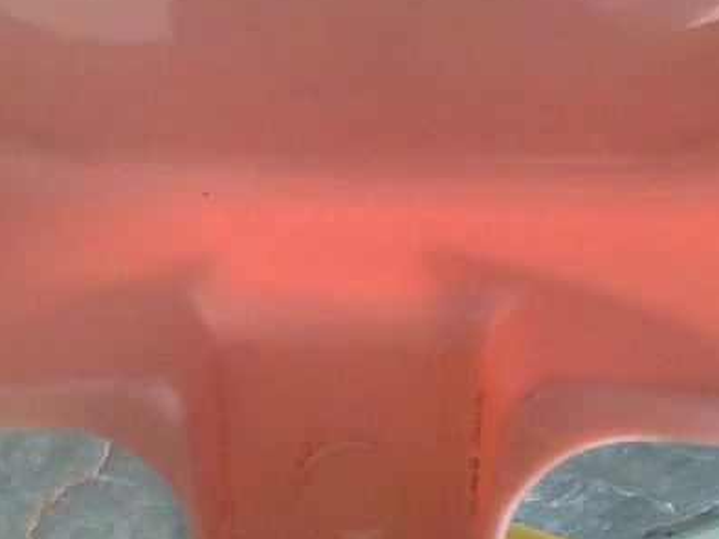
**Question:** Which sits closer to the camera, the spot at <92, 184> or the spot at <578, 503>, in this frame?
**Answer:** The spot at <92, 184>.

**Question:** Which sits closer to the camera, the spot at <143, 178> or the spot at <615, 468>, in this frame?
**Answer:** The spot at <143, 178>.

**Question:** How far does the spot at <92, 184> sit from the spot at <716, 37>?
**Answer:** Approximately 6.5 cm.

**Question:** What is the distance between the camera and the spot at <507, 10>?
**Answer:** Approximately 7.1 cm.

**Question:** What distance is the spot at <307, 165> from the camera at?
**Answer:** Approximately 7.4 cm.

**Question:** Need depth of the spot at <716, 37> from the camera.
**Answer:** Approximately 7.3 cm.

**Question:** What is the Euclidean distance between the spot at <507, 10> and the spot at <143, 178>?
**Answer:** Approximately 4.0 cm.

